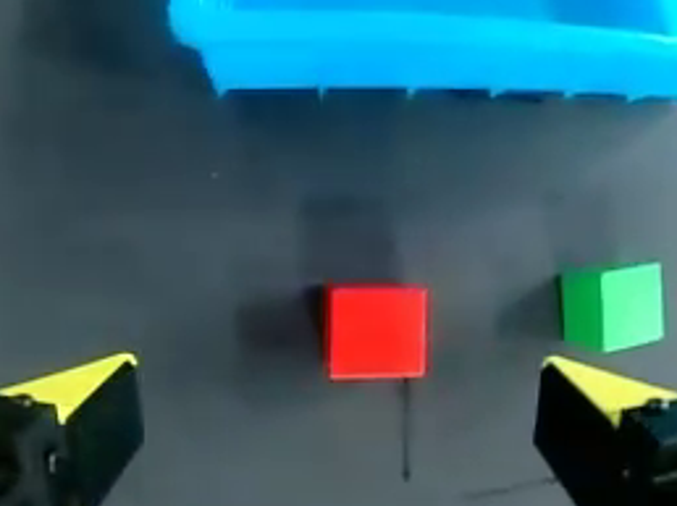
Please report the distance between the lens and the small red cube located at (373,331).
About 18 centimeters.
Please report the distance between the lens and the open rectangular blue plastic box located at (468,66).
About 17 centimeters.
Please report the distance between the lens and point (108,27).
About 19 centimeters.
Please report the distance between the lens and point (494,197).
About 21 centimeters.
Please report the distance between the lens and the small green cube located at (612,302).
About 18 centimeters.
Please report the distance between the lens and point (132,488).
About 19 centimeters.
